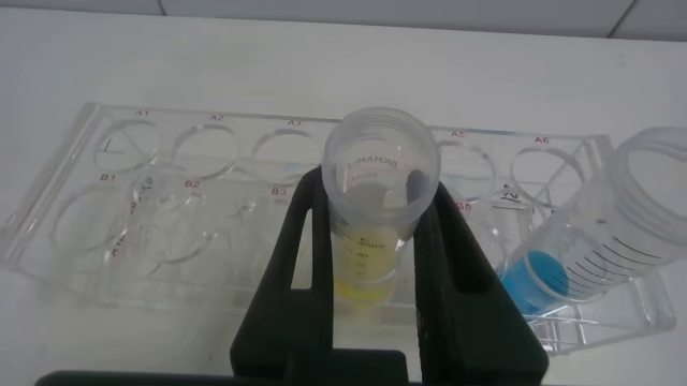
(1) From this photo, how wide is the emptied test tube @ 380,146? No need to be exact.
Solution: 3 cm
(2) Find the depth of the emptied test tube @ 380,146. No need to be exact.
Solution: 11 cm
